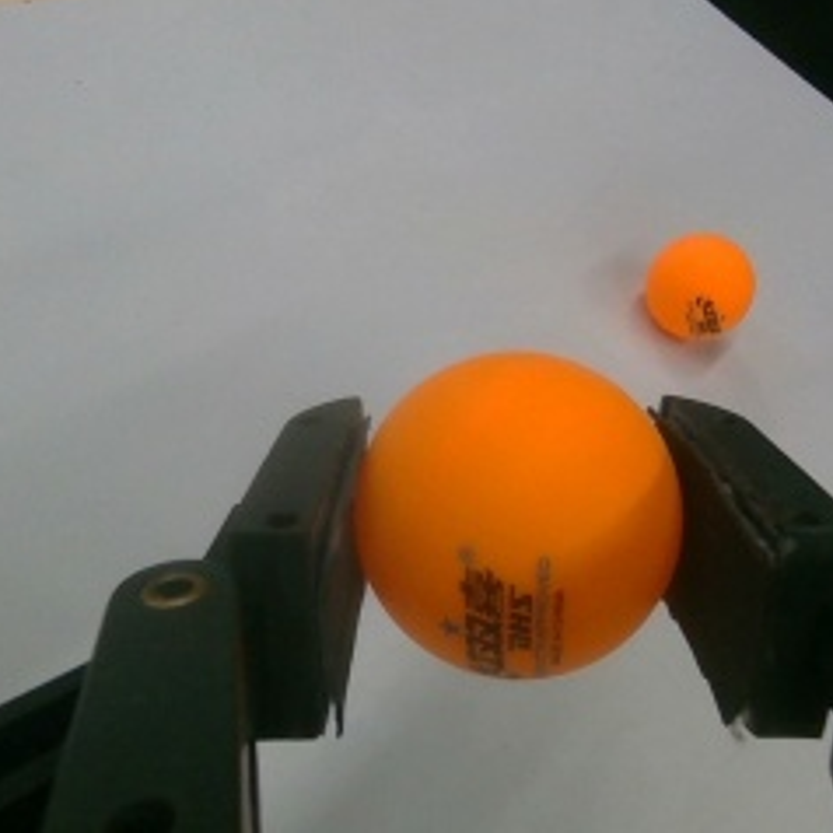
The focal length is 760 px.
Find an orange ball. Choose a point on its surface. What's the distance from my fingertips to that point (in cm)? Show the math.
Where the fingertips would meet: pixel (502, 463), depth ≈ 11.4 cm
Orange ball: pixel (516, 495), depth ≈ 6.9 cm
Forward = object depth − fingertip depth = 6.9 − 11.4 = -4.5 cm
Right of the fingertips ≈ -0.3 cm
Down from the fingertips ≈ 0.0 cm
Distance = √(forward² + right² + down²) = √((-4.5)² + (-0.3)² + 0.0²) = 4.5 cm
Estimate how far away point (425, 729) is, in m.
0.191
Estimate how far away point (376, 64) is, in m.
0.337
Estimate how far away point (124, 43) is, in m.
0.292
